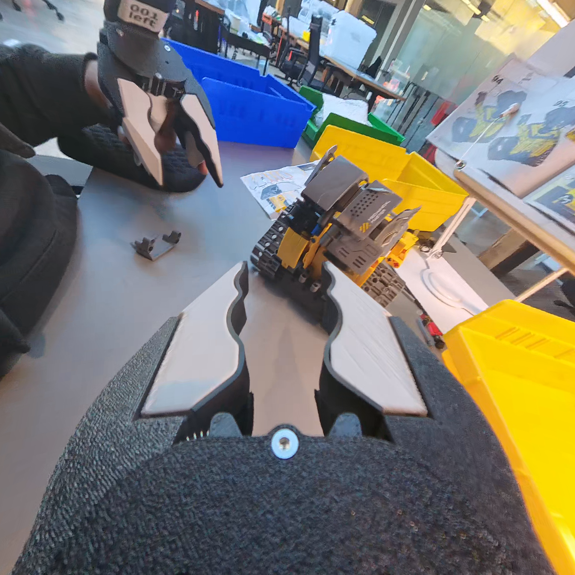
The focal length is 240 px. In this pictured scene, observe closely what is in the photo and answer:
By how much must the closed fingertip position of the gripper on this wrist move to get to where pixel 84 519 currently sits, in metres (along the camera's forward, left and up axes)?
(-0.109, 0.037, -0.056)

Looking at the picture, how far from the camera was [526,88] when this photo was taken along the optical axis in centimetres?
31.5

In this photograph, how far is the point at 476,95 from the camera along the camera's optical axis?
0.351 metres

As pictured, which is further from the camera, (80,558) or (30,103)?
(30,103)

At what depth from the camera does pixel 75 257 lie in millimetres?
232

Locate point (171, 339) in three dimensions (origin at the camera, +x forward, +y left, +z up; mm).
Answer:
(82, 39, -18)

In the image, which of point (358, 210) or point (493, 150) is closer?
point (358, 210)

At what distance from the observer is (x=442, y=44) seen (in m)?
4.072

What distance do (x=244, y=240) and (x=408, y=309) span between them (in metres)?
0.257

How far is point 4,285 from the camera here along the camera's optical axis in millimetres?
157

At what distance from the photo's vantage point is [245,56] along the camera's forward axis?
315.0cm

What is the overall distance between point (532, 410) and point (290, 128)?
673 millimetres

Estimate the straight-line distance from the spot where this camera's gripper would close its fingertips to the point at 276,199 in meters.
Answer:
0.291

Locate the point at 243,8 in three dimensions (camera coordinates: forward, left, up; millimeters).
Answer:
(2062, 375, 2385)

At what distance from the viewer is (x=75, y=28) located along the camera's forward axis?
275.9cm

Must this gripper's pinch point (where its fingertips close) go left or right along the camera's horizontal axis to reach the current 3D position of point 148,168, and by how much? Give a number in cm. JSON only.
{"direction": "left", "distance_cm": 13.4}

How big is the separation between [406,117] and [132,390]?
641.2 cm

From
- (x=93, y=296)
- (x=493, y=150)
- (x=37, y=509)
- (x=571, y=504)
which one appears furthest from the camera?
(x=493, y=150)

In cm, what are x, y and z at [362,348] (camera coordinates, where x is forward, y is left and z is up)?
(7.9, -2.5, -2.0)

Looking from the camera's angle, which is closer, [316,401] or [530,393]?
[316,401]

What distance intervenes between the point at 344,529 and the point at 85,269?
0.280m

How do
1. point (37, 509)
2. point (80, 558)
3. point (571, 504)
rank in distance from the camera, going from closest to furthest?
point (80, 558), point (37, 509), point (571, 504)

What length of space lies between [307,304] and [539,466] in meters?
0.294

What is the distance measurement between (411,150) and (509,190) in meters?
5.673

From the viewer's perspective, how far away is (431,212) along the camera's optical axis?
1.681 ft

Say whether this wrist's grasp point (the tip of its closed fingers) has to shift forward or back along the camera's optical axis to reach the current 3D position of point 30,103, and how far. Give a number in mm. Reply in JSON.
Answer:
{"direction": "forward", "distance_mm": 124}

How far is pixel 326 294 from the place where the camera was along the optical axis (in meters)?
0.116
